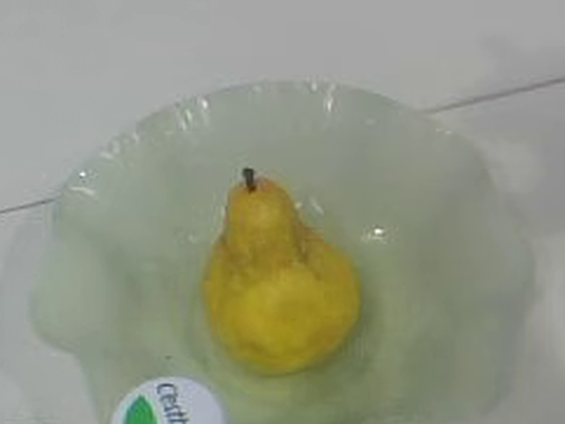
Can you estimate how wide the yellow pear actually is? Around 0.07 meters, I'd say.
